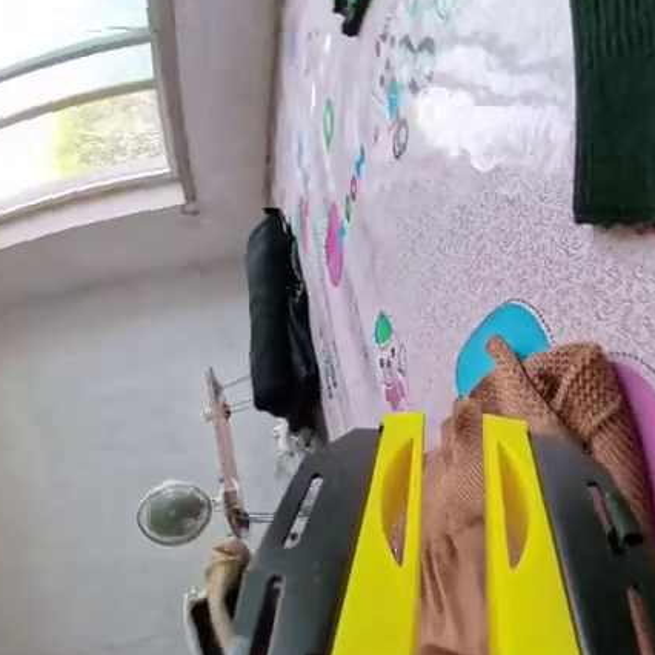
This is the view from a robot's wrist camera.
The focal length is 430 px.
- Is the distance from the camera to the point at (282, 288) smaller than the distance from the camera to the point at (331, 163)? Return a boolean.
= False
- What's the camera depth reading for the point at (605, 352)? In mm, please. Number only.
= 168
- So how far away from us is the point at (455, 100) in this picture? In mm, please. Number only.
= 288
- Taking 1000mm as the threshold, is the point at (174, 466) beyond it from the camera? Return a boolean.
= True
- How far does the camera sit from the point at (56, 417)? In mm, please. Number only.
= 2141
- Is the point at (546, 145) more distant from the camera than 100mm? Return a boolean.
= True
